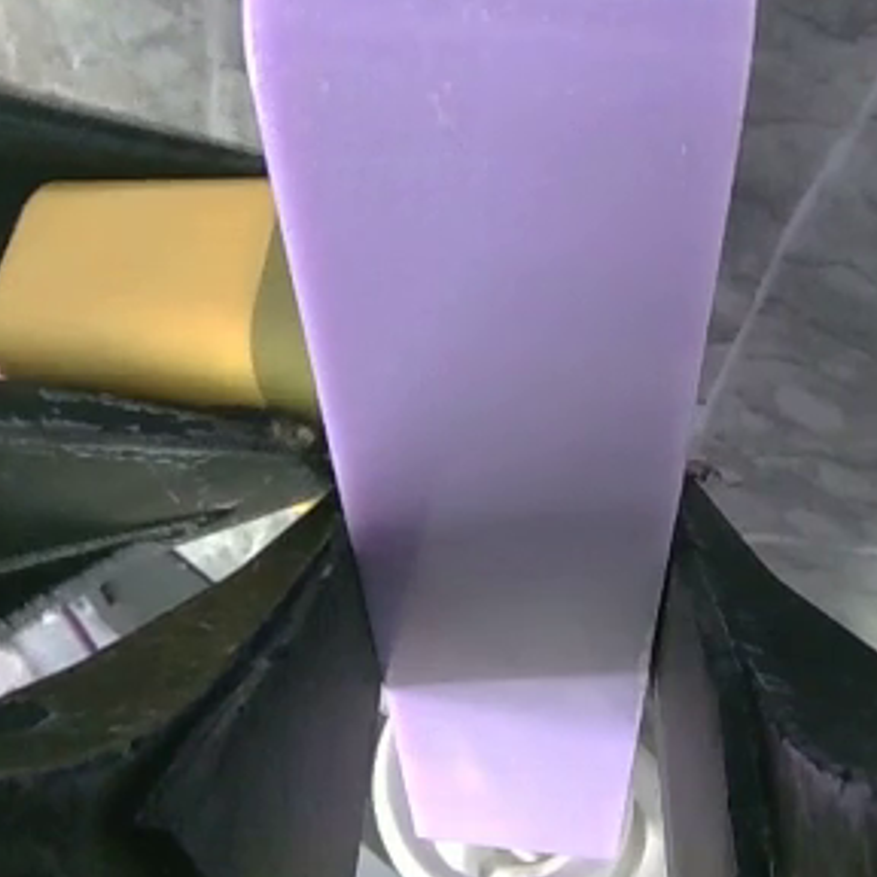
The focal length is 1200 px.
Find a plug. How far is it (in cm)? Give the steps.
Location: (144, 299)
Endpoints: (145, 397), (172, 180)
Span in pixels = √((172 − 145)² + (397 − 180)²) = 219 px
Real span ≈ 2.5 cm
Distance from the camera = focal length × real span / span in pixels = 1200 × 2.5 / 219 = 13.7 cm
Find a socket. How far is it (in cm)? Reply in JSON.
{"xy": [491, 77], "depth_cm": 7.3}
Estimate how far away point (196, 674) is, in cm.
8.3
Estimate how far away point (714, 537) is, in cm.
11.5
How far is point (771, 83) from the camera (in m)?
0.130
